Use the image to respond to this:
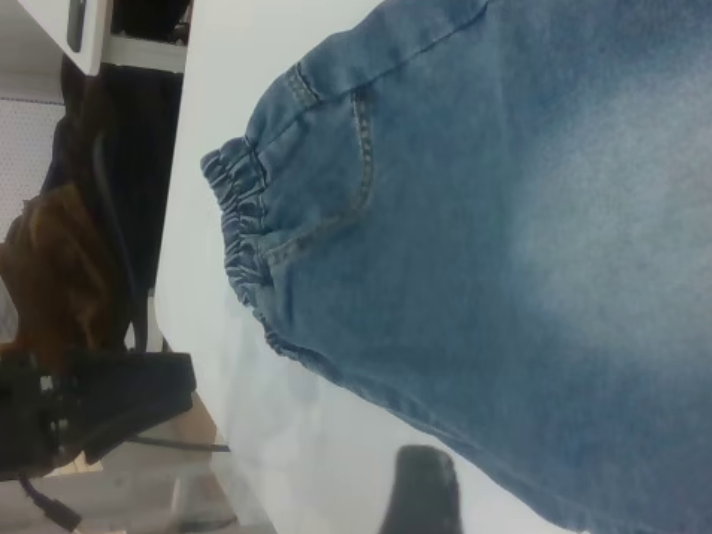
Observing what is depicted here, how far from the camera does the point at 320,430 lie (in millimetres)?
533

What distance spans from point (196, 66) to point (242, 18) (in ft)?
0.310

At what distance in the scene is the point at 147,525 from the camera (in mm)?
1542

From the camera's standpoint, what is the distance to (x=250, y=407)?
0.626 meters

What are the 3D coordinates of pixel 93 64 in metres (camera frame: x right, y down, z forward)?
(-0.460, -0.355, 1.591)

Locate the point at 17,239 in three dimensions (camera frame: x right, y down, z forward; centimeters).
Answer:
(-73.7, -6.0, 197.4)

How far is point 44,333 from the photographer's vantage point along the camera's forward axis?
75.83 inches

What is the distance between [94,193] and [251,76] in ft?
4.809

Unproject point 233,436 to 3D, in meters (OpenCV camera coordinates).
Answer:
(-0.088, 0.122, 0.652)

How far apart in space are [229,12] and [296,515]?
13.84 inches

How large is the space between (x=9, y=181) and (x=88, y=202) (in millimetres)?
1142

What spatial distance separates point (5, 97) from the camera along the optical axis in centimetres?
304.3

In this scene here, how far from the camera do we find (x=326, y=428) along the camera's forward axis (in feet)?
1.725

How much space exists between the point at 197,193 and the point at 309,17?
0.213 meters

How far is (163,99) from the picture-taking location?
6.326 feet

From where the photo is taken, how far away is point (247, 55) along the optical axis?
0.620m

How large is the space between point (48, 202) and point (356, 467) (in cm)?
169.5

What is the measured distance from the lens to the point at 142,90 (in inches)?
75.48
